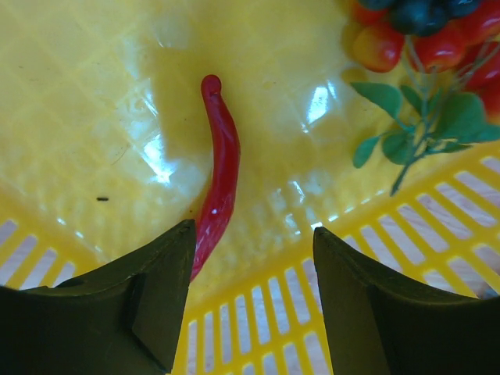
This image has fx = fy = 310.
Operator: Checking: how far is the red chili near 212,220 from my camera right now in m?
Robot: 0.181
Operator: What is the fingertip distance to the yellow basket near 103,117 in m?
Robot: 0.102
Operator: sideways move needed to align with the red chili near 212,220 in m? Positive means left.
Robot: 0.024
